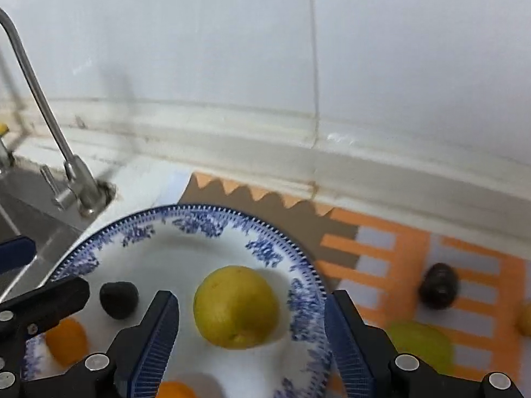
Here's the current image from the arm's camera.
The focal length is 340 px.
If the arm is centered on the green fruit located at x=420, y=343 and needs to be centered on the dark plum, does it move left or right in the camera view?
left

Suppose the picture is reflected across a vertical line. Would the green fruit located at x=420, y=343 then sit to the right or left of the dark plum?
left

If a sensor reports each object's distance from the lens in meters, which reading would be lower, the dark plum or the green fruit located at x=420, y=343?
the green fruit

